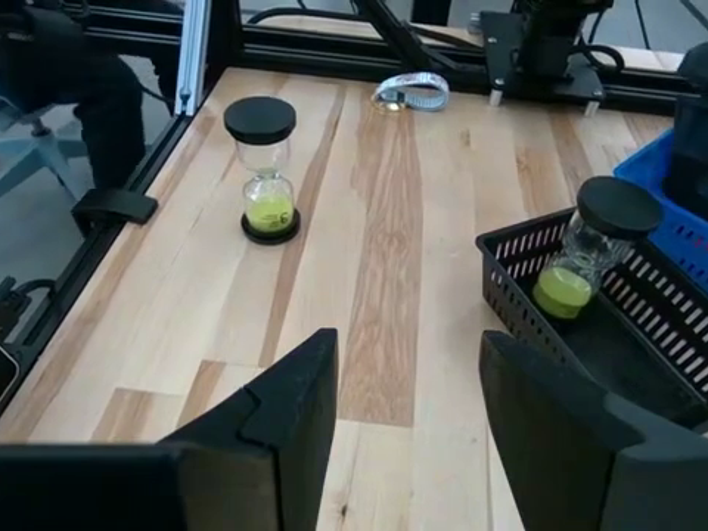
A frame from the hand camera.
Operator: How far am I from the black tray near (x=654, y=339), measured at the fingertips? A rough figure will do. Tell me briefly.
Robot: roughly 0.28 meters
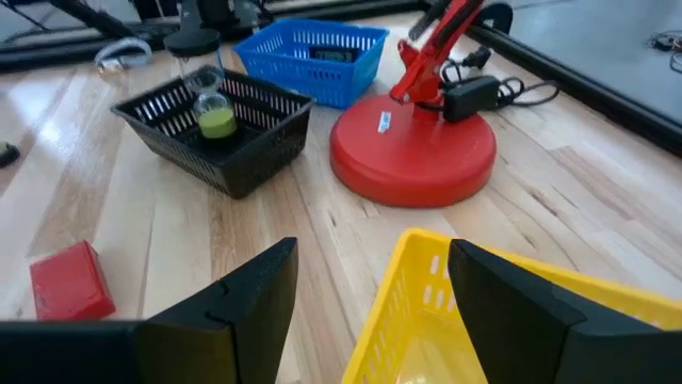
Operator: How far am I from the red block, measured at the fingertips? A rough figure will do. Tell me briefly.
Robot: roughly 0.21 meters
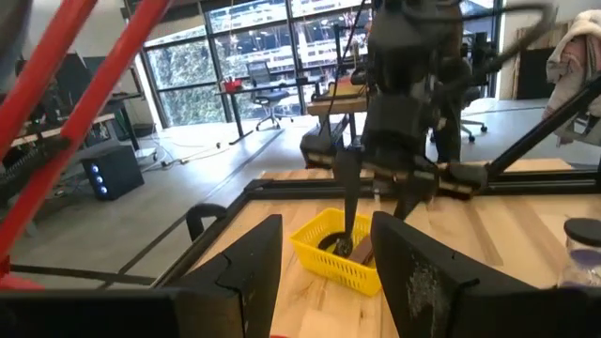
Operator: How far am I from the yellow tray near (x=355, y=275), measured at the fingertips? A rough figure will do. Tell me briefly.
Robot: roughly 0.32 meters
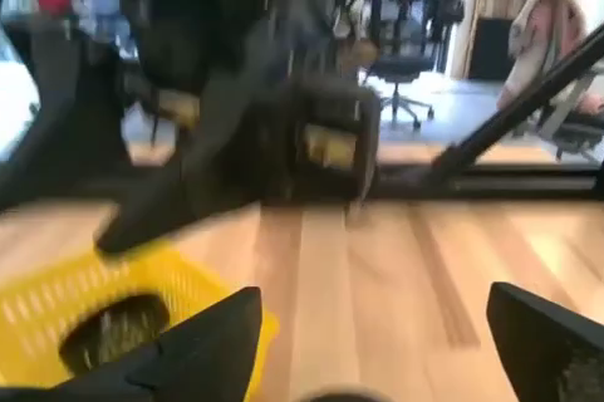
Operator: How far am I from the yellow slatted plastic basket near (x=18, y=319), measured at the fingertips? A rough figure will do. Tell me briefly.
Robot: roughly 0.25 meters
